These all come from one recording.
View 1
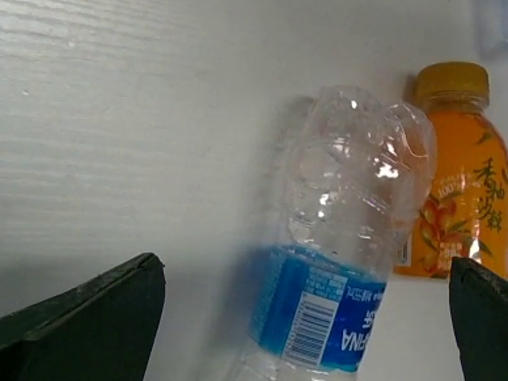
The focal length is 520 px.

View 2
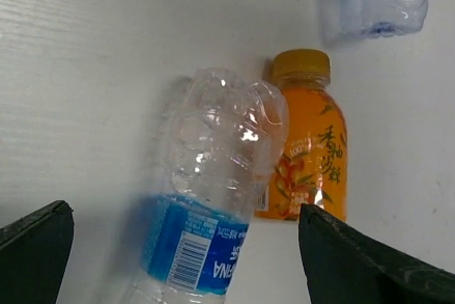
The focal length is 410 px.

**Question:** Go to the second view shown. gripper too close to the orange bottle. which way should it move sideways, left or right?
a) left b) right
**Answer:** a

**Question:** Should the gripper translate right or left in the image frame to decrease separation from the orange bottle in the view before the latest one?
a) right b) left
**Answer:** a

